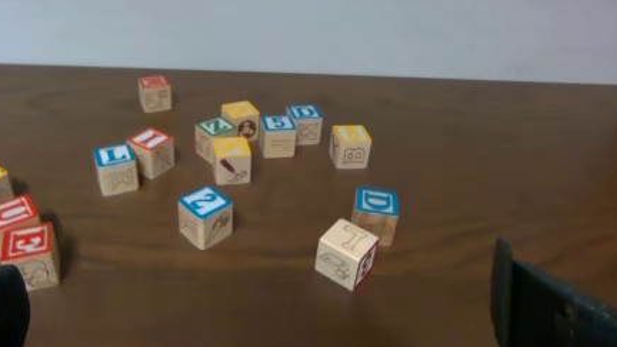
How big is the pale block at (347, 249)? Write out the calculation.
Actual span ≈ 4.0 cm
Edge pixels: (331, 279), (360, 228)
Span in the image = √((360 − 331)² + (279 − 228)²) = 59 px
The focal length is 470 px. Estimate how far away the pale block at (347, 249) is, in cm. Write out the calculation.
Distance from the camera = focal length × actual span ÷ span in the image = 470 × 4.0 ÷ 59 = 31.9 cm
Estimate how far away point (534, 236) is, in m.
0.37
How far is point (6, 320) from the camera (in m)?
0.09
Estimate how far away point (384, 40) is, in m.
0.61
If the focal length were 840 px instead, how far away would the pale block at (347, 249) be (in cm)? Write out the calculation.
Distance from the camera = focal length × actual span ÷ span in the image = 840 × 4.0 ÷ 59 = 56.9 cm
